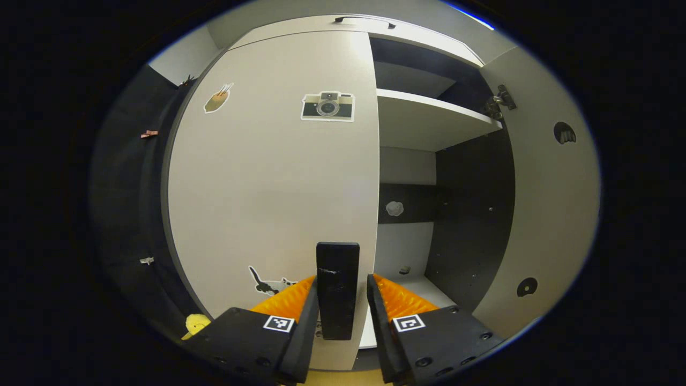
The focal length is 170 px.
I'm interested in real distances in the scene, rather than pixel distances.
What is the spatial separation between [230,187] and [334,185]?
0.102 meters

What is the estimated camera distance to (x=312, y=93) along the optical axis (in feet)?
0.468

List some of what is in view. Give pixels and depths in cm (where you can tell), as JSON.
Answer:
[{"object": "black door handle", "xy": [337, 289], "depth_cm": 11.0}, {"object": "metal hinge", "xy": [501, 102]}, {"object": "cat sticker", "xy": [268, 284], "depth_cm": 14.3}, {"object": "white shelf", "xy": [433, 115], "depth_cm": 21.8}]

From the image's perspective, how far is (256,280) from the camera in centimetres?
14.2

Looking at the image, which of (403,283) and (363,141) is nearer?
(363,141)

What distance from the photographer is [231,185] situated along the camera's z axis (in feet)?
0.459

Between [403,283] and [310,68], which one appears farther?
[403,283]

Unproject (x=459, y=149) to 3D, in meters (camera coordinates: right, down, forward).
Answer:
(0.277, -0.122, 0.326)

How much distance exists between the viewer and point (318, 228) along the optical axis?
14.4 centimetres

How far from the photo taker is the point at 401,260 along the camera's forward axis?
46.8 centimetres

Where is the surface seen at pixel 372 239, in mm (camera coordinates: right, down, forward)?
(26, 44, 146)

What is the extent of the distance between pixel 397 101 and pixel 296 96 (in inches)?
5.36

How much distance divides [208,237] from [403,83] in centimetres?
51.8

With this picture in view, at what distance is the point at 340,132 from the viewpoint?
0.144m

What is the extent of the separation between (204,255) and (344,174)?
19.0 centimetres

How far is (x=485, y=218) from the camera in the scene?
247mm

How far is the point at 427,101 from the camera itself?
0.617ft

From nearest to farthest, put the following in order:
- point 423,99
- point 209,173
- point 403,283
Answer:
point 209,173 < point 423,99 < point 403,283
